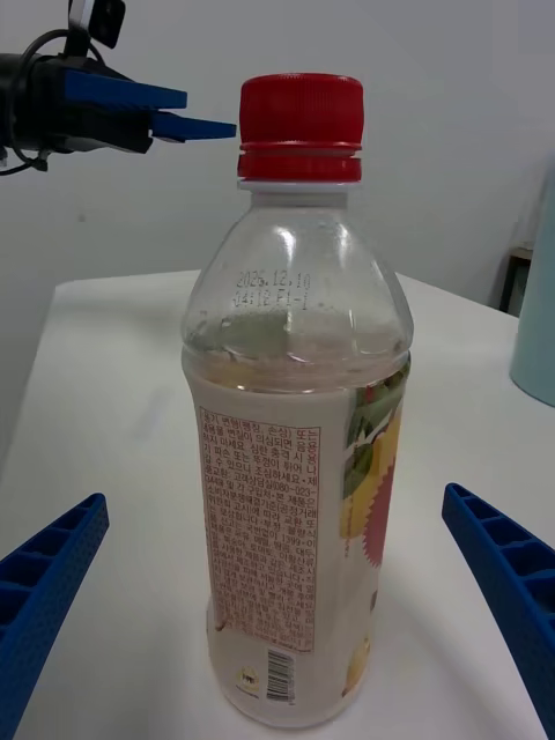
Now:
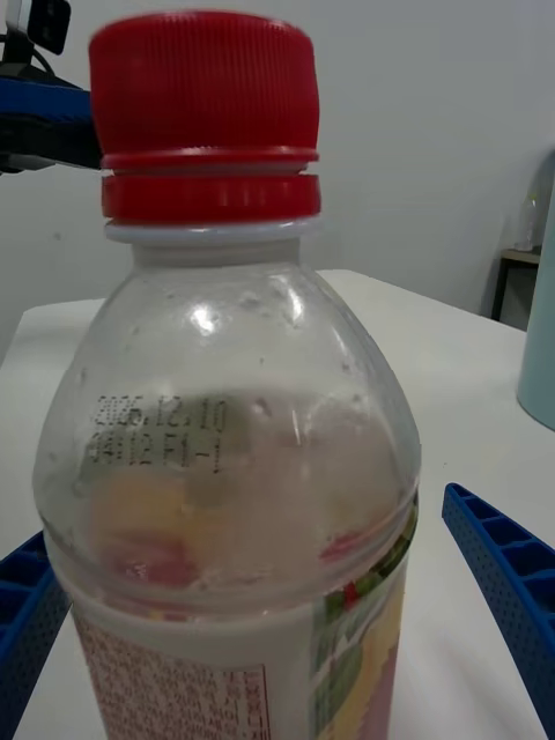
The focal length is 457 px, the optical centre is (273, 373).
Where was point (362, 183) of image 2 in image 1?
[377, 177]
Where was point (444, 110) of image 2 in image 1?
[461, 108]
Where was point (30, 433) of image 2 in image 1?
[78, 386]
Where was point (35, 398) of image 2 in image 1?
[78, 359]
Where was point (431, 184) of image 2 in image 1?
[445, 180]
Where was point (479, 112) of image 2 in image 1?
[495, 111]
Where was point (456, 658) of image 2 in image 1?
[440, 556]
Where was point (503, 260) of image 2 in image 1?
[512, 258]
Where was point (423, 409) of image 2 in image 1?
[425, 380]
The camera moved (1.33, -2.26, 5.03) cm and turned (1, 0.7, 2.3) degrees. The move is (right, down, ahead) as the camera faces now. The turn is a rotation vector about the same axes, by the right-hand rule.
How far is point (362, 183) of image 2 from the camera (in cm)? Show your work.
Same point in image 1: (377, 177)
Lens distortion: small
With the camera's turn undone = (377, 177) rotated by (-1, -0.7, -2.3) degrees = (363, 183)
Shift in x = 363 - 362 = 1 px, too small to triangulate
Estimated depth: about 144.3 cm
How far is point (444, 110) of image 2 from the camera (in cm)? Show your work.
Same point in image 1: (461, 108)
Lens distortion: too large to triangulate
Estimated depth: about 145.1 cm
